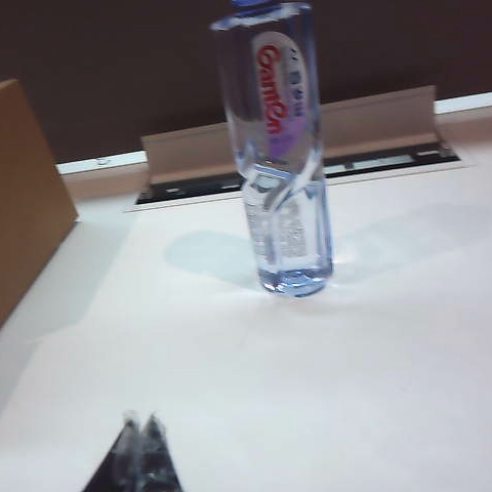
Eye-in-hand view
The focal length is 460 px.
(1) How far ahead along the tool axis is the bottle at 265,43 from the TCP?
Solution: Estimated 23.0 centimeters.
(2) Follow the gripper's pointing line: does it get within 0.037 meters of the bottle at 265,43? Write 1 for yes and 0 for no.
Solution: 0
